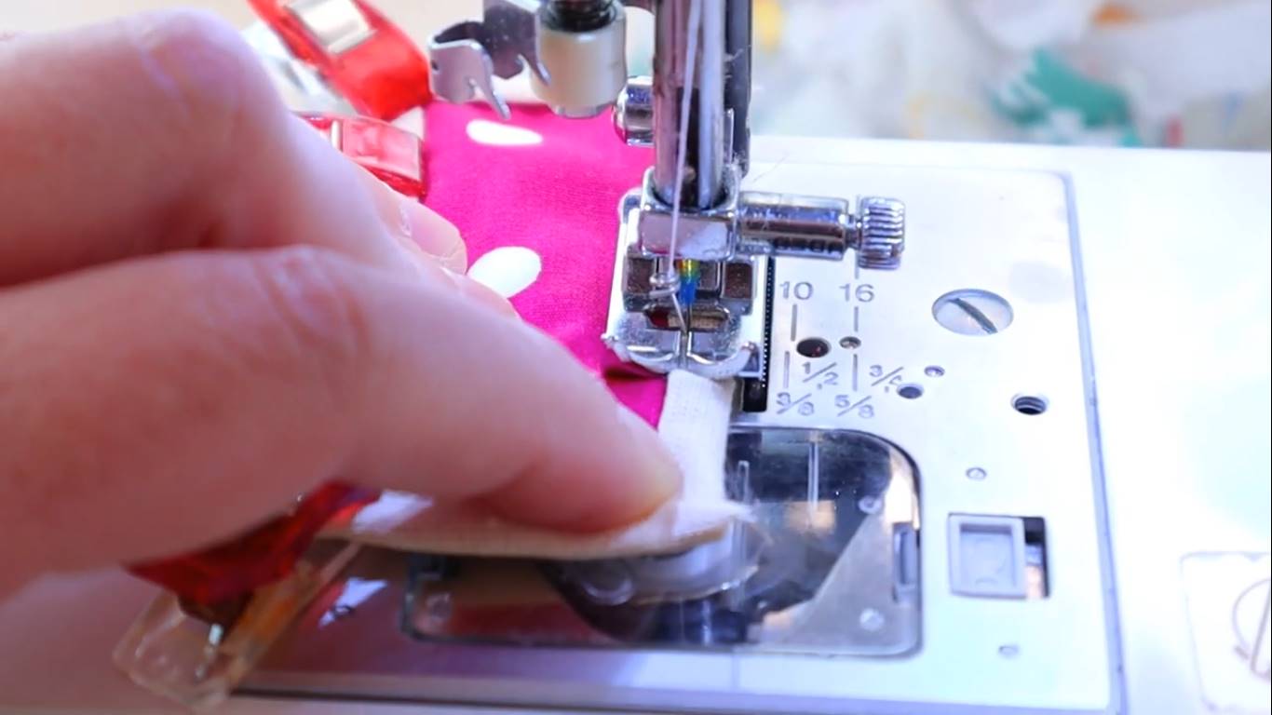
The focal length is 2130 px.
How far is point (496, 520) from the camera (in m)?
0.184
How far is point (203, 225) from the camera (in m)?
0.178
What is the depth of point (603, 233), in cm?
22.0
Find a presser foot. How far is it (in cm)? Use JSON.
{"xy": [685, 311], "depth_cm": 20.6}
